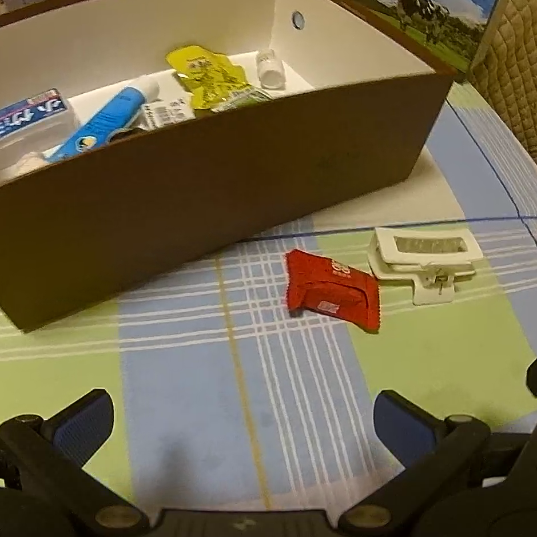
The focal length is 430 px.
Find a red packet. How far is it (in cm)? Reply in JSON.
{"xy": [331, 290], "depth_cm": 26.0}
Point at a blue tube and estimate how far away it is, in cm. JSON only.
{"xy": [108, 119], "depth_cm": 32.3}
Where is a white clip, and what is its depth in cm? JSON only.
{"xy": [424, 259], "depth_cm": 27.2}
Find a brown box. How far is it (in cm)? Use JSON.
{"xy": [197, 198], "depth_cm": 23.3}
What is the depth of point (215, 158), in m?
0.212
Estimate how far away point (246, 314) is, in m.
0.269
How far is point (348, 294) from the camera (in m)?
0.261
